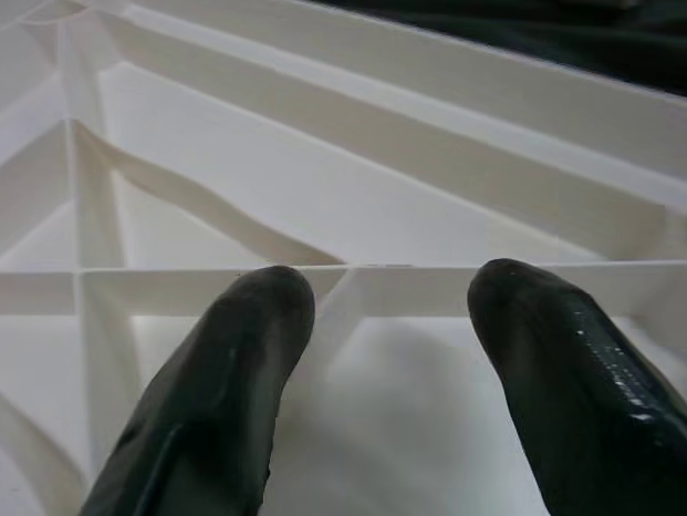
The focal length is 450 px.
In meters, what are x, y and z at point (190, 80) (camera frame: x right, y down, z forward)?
(-0.074, -0.086, 0.216)

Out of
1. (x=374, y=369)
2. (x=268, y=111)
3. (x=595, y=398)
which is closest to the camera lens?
(x=595, y=398)

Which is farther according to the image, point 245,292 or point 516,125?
point 516,125

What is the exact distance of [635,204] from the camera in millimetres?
143

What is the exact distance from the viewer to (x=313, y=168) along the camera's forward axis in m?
0.183

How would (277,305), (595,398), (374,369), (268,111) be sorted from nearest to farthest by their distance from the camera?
(595,398), (277,305), (374,369), (268,111)

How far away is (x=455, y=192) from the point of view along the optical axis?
0.563 feet

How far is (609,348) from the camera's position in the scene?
62mm

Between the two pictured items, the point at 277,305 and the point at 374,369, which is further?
the point at 374,369

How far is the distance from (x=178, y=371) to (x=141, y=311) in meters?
0.097

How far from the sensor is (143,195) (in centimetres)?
18.9

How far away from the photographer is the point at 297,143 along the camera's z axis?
0.630 ft

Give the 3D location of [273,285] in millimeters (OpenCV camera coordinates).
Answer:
(-13, 5, 85)

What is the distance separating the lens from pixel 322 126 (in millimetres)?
190

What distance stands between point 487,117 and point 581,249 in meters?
0.058

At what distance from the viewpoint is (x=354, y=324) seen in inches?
5.54

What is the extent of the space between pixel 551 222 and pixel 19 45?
9.48 inches

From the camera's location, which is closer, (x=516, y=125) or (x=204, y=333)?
(x=204, y=333)

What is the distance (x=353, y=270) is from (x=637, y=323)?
8.8 cm

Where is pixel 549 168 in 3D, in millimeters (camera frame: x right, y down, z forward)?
(72, -31, 154)

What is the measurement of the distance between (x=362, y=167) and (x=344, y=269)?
2.44 inches

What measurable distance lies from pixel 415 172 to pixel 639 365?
130 millimetres

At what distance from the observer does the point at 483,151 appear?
0.162 metres
